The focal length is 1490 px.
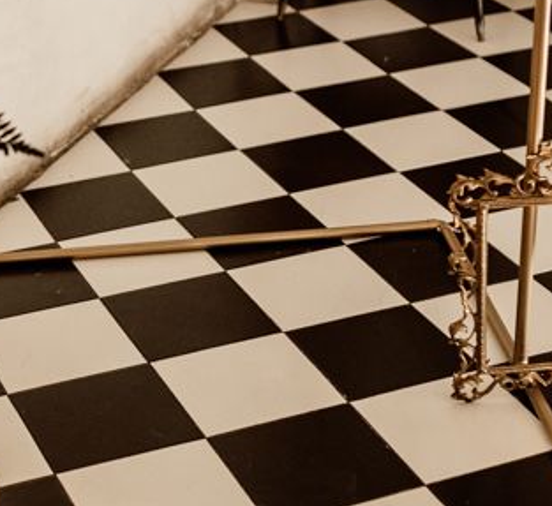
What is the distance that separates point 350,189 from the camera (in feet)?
11.3

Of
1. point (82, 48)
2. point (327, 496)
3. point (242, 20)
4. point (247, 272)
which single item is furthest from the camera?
point (242, 20)

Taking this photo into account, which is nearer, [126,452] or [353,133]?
[126,452]

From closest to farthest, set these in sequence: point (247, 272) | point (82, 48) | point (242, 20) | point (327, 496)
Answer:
point (327, 496)
point (247, 272)
point (82, 48)
point (242, 20)

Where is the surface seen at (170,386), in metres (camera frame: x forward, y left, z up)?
(2.75, 0.20, -0.25)

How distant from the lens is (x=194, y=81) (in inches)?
157

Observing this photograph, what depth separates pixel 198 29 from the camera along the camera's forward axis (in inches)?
169

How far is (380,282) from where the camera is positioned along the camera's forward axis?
308cm

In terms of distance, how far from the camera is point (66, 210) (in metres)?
3.37

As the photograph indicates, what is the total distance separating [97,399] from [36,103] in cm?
102

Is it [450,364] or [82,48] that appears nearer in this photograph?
[450,364]

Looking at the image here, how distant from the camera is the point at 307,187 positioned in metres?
3.45

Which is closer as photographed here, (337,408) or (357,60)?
(337,408)

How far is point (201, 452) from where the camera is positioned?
2571 millimetres

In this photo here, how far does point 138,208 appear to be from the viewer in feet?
11.0

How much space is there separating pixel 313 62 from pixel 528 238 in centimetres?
157

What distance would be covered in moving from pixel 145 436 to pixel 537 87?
2.94 feet

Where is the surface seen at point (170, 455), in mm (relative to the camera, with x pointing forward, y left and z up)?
(2560, 182, -349)

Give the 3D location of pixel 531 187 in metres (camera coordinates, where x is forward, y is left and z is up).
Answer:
(2.57, -0.43, 0.11)

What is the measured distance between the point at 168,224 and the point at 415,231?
1.77 feet

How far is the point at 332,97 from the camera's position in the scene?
3.89 metres

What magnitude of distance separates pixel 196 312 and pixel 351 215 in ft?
1.75

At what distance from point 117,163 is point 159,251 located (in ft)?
1.63
